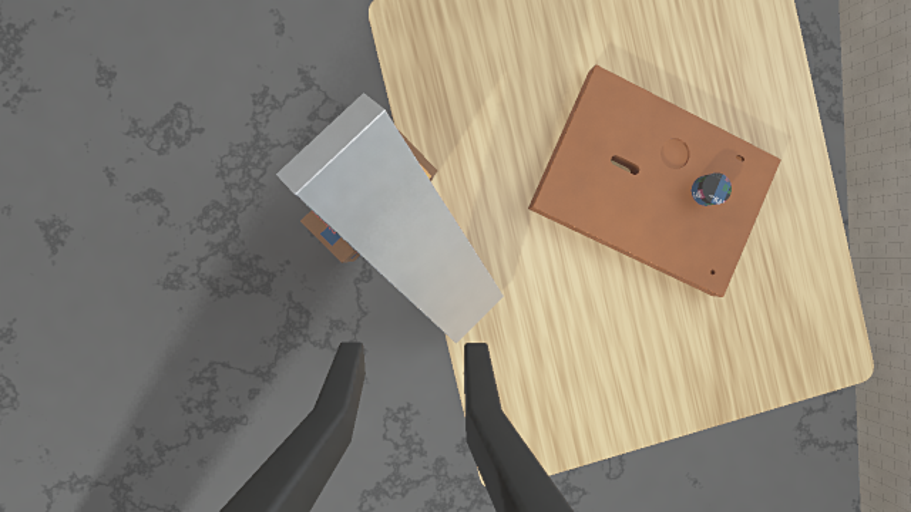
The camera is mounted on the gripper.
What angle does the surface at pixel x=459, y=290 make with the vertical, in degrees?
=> approximately 35°
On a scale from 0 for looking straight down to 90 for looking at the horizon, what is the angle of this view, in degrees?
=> approximately 7°
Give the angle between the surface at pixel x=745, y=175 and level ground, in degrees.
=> approximately 0°
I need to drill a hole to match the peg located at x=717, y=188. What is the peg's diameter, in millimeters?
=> approximately 25 millimeters
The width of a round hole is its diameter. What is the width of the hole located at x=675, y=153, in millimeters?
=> approximately 26 millimeters
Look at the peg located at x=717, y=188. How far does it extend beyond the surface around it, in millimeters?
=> approximately 16 millimeters
